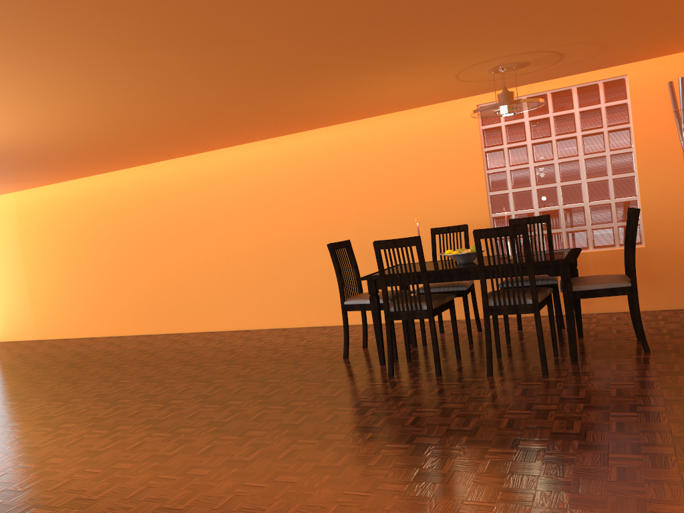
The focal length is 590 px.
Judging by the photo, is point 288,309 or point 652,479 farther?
point 288,309

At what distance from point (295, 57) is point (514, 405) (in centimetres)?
189

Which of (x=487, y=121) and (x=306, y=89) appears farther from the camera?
(x=487, y=121)

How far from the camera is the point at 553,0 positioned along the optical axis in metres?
2.41

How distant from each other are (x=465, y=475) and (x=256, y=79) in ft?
6.97

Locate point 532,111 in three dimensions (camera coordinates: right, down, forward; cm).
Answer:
(146, -111, 455)

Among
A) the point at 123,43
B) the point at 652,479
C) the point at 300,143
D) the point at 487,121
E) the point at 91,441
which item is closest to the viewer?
the point at 652,479

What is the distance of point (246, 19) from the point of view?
85.9 inches

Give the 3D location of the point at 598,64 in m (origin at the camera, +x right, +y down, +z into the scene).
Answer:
(1.63, -1.22, 3.76)

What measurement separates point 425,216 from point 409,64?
1979 mm

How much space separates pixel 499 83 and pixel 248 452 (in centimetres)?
284

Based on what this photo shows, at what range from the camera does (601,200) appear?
441 cm

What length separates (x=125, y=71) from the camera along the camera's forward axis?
2625 millimetres

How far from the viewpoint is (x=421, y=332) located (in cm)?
414

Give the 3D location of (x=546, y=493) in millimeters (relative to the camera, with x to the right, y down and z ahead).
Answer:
(646, 747, 1868)

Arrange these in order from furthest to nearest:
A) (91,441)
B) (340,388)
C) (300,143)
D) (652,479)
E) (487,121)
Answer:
(300,143) > (487,121) > (340,388) > (91,441) > (652,479)

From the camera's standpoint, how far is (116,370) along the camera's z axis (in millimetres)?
4693

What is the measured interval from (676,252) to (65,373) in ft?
15.8

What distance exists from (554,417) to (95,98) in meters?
2.66

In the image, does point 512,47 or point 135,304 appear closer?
point 512,47

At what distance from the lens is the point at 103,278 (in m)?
6.59

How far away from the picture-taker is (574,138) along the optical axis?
4.44 metres

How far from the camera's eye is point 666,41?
11.1 feet
